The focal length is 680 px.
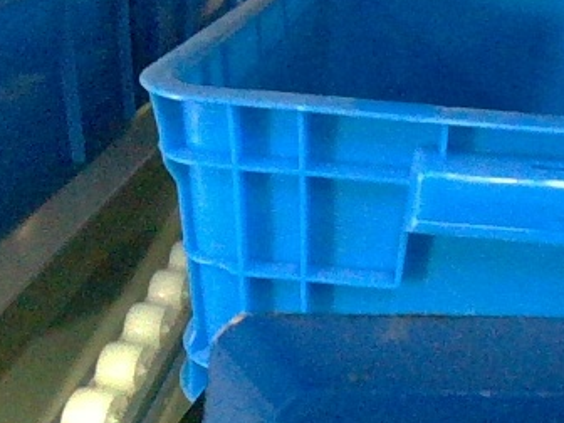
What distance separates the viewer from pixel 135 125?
2.084 feet

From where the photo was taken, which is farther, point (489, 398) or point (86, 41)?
point (86, 41)

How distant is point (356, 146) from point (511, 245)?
0.242 ft

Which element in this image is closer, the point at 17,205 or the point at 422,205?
the point at 422,205

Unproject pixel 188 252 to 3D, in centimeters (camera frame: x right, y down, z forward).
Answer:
(-3.9, 1.7, 29.8)

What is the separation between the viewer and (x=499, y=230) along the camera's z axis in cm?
23.7

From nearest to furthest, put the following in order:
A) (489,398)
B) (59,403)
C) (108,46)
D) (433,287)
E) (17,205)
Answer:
(489,398) → (433,287) → (59,403) → (17,205) → (108,46)

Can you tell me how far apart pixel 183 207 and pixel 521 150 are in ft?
0.450

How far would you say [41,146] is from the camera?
52.6cm

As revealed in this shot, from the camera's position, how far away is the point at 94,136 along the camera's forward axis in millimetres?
602

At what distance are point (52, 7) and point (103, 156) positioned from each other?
12.1cm

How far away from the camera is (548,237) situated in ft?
0.768

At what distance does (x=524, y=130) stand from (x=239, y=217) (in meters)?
0.114

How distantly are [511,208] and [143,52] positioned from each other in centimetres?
52.3

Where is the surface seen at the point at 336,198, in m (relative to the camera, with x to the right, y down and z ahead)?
(0.022, -0.005, 0.265)

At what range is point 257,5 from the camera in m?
0.407

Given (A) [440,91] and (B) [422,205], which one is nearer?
(B) [422,205]

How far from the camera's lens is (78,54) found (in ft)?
1.830

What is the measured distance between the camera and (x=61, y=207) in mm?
497

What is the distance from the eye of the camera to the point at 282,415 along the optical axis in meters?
0.074

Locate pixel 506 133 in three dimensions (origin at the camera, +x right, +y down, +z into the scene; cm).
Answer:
(8.0, -2.8, 23.5)

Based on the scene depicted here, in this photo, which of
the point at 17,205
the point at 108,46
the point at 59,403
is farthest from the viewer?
the point at 108,46

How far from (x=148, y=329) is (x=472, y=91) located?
1.306ft
